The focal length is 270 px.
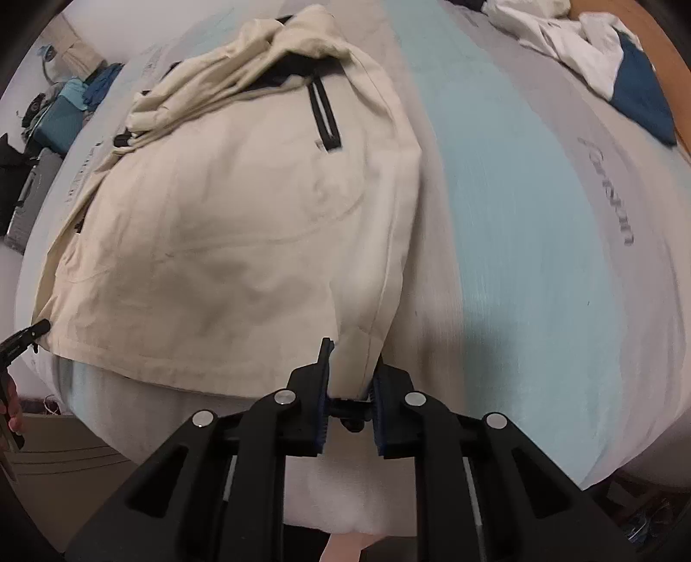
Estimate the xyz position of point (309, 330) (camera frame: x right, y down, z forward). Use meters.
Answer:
(-0.028, 0.030, 0.167)

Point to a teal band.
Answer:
[510, 208]

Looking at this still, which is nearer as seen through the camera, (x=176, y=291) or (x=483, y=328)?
(x=483, y=328)

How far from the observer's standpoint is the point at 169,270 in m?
0.20

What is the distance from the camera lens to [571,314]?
147 millimetres

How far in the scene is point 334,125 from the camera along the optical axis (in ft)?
0.71

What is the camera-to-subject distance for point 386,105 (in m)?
0.18

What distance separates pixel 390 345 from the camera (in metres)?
0.16

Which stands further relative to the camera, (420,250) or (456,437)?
(420,250)

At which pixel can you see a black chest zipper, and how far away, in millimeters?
(325, 119), 222 millimeters

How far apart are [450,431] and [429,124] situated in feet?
0.81

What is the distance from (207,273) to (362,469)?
189mm

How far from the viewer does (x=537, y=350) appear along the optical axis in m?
0.15

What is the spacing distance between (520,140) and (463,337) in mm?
201

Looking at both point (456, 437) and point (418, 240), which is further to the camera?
point (418, 240)

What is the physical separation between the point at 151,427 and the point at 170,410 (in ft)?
0.14

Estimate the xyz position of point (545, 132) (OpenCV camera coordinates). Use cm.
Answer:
(20.6, -16.1, 19.7)

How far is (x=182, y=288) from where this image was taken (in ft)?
0.63

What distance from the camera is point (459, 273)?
6.68 inches
